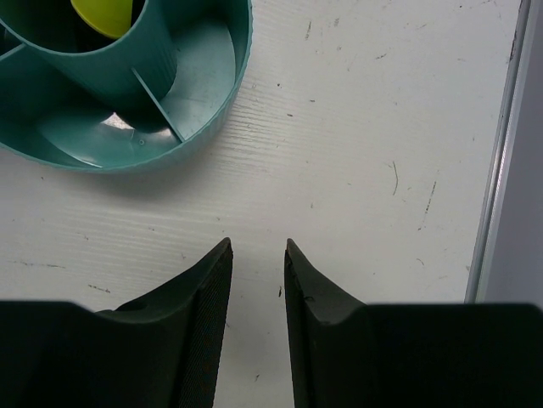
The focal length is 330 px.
Can you tell how far pixel (374, 140) is from the camera?

27.7 centimetres

Given pixel (10, 99) and pixel (444, 298), return the one closer to the camera.

Pixel (10, 99)

Range to pixel (513, 246)?

31.1 centimetres

How distant is pixel (513, 246) from pixel (526, 206)?

3.9 centimetres

Which is the closer of the two, pixel (232, 346) or pixel (526, 206)?

Pixel (232, 346)

Not the pixel distance, the real one: how far is pixel (444, 298) from pixel (486, 101)?

18.1 centimetres

